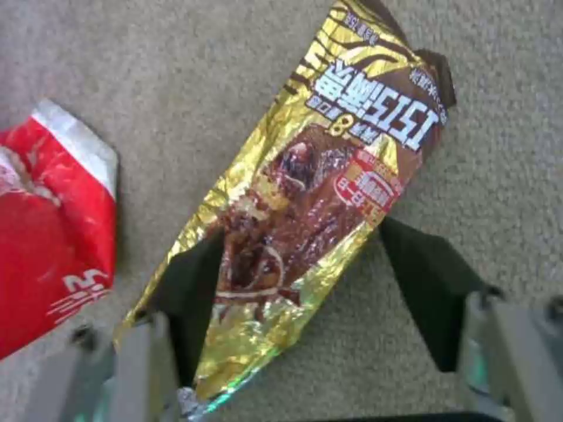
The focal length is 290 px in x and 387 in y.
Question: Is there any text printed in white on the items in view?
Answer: Yes, there is.

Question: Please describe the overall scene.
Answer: A crumpled gold and brown wrapper lies on a rough, greyish surface, with the dark fingers of a gripper positioned on either side of it. A red and white crumpled item is partly visible at the left edge of the view.

Question: What distance is the point at (290,109) from the camera at?
Answer: 5.1 inches.

Question: Say the depth of the point at (47,234).
Answer: 5.3 inches.

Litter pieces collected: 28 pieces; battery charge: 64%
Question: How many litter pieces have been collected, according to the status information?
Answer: According to the status information, 28 pieces of litter have been collected.

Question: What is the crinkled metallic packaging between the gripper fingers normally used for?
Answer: It is normally used to enclose and protect a food product, such as a snack or a frozen treat, until it is eaten.

